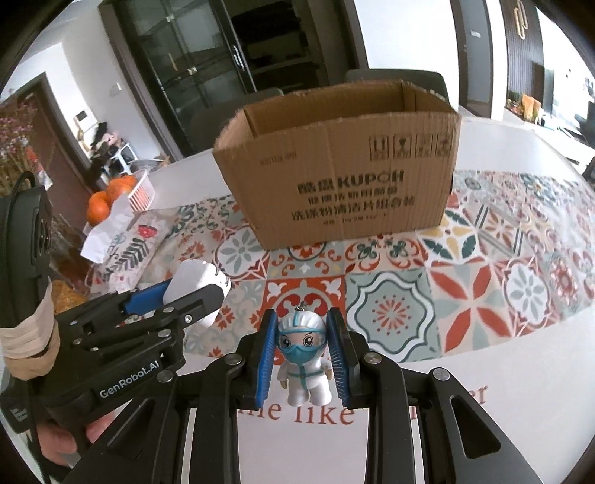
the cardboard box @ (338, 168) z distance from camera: 19.3 cm
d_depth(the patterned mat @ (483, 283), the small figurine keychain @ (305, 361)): 8.9 cm
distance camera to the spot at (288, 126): 29.0 cm
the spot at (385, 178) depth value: 19.9 cm
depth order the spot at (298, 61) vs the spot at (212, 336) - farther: the spot at (298, 61)
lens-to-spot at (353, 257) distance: 26.1 cm
